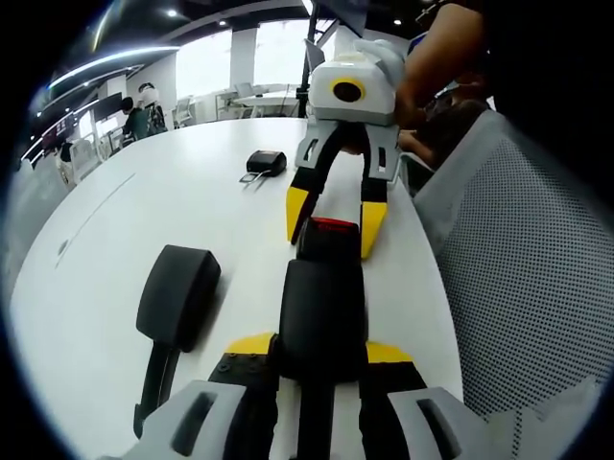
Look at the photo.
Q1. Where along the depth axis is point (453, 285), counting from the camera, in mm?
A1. 178 millimeters

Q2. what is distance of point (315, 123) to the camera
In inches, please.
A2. 7.2 inches

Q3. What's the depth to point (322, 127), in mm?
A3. 181 millimeters

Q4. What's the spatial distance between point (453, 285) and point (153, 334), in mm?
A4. 265 millimeters

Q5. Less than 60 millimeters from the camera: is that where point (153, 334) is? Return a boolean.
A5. false

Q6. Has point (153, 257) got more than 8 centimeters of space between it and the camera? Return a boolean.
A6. true

